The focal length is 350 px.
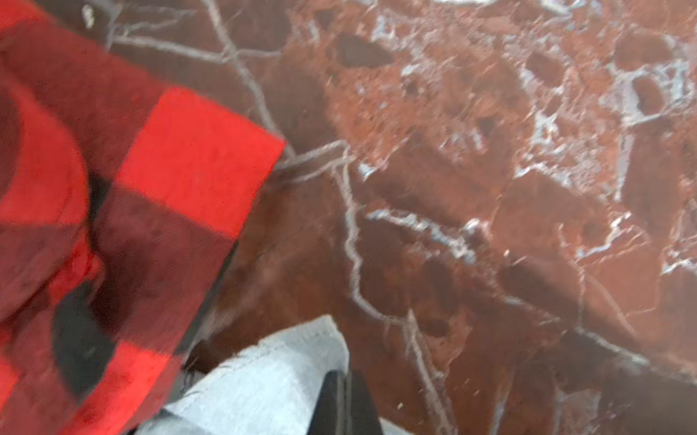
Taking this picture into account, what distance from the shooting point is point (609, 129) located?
0.173m

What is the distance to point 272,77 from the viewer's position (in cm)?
15.7

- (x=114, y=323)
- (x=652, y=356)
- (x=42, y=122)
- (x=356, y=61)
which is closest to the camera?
(x=42, y=122)

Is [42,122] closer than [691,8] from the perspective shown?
Yes

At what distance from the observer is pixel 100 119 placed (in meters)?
0.096

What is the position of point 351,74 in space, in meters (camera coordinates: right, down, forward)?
(0.001, -0.062, 0.161)

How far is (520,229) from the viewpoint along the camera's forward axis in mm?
173

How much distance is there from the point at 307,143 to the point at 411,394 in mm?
121

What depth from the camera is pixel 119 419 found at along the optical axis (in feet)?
0.370

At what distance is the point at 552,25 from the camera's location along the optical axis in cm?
16.6

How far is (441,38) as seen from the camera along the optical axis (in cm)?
16.3

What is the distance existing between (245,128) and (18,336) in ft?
0.253

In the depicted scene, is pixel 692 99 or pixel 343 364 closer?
pixel 343 364

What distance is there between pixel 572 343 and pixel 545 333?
0.049 feet

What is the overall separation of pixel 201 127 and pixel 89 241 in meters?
0.044

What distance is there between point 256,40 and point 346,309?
12.3 centimetres

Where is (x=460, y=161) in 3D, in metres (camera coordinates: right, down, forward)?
(0.054, -0.026, 0.168)

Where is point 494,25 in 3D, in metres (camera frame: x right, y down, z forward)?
(0.070, -0.086, 0.164)

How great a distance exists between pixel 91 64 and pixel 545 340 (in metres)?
0.210

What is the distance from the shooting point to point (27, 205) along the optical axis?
7.9 cm

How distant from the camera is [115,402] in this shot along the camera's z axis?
0.111 meters

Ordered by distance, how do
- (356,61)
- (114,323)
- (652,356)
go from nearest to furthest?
(114,323)
(356,61)
(652,356)
